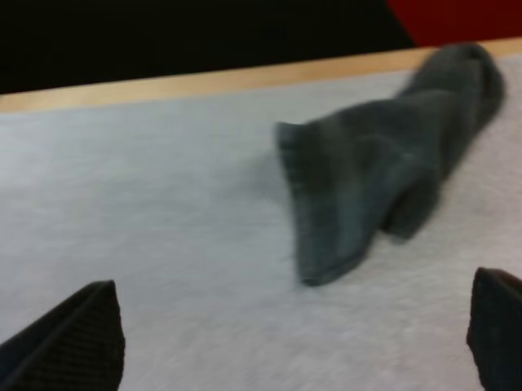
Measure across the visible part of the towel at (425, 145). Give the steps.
True span ~ 20.9 cm
Edge pixels: (292, 208), (498, 112)
Span in pixels = sqrt((498 - 292)**2 + (208 - 112)**2) = 227 px
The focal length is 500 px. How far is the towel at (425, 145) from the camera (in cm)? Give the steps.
Distance = focal length * true span / span in pixels = 500 * 20.9 / 227 = 46.0 cm
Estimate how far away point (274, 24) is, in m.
0.811
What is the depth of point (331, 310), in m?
0.413
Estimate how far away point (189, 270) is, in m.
0.489
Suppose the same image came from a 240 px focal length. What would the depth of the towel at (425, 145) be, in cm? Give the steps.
Distance = focal length * true span / span in pixels = 240 * 20.9 / 227 = 22.1 cm
